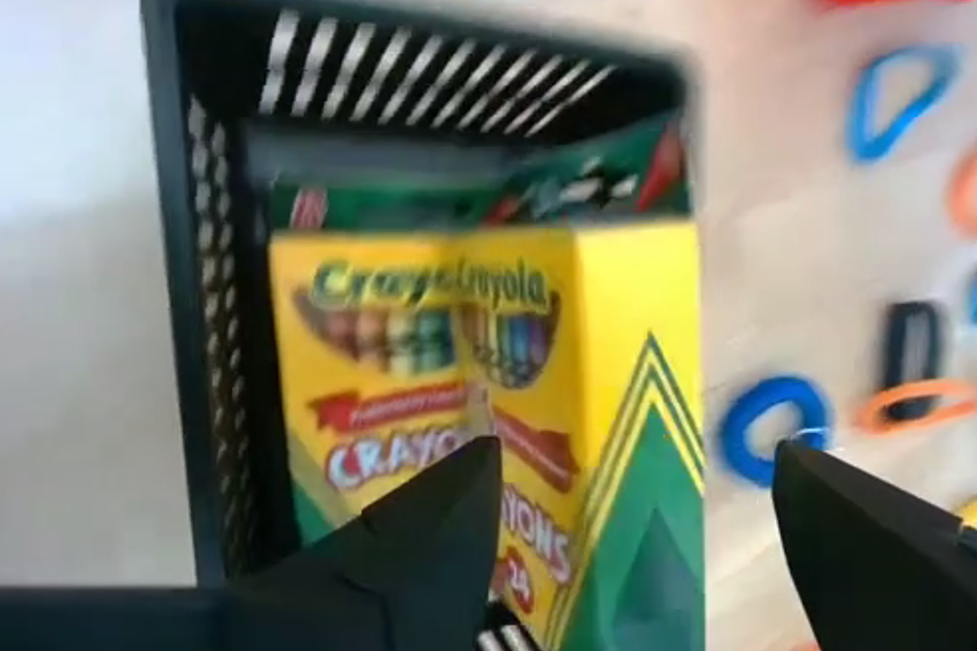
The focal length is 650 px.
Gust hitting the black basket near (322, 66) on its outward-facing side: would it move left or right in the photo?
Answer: right
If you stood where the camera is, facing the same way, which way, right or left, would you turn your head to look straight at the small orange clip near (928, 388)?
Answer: right
